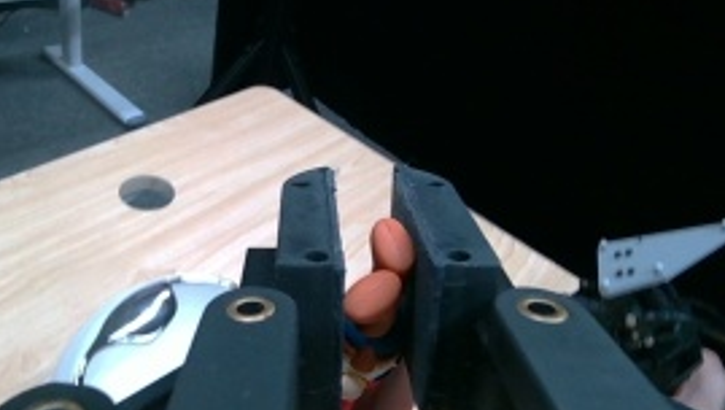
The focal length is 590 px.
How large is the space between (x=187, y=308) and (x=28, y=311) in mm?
174

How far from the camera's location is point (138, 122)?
1656 millimetres

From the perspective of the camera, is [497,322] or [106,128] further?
[106,128]

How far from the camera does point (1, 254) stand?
0.42 meters

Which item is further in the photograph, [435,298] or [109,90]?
[109,90]

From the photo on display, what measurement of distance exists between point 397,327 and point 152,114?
1.80m

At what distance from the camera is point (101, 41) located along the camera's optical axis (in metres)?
2.00

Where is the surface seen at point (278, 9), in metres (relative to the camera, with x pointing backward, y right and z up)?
(-1.313, -0.193, 0.448)

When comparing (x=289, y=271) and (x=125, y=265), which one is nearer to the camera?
(x=289, y=271)

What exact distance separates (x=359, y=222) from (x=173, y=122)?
227 mm

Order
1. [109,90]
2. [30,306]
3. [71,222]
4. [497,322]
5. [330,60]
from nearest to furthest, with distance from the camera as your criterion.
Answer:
1. [497,322]
2. [30,306]
3. [71,222]
4. [330,60]
5. [109,90]

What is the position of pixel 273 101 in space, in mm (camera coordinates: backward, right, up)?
(-698, -109, 126)

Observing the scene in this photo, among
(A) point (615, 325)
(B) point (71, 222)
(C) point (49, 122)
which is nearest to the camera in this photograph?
(A) point (615, 325)

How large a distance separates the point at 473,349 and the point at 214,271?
417 mm

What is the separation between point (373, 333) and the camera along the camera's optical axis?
9.2cm

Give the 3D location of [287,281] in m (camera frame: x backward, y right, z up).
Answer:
(-0.077, -0.010, -0.010)

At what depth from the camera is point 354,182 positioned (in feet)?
2.02

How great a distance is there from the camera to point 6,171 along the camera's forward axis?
1379 mm

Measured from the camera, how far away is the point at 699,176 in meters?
0.88

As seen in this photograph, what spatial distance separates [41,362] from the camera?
0.37 metres

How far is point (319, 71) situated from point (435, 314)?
131.4 centimetres

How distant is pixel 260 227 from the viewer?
526mm

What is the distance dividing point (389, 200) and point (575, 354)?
21.51 inches
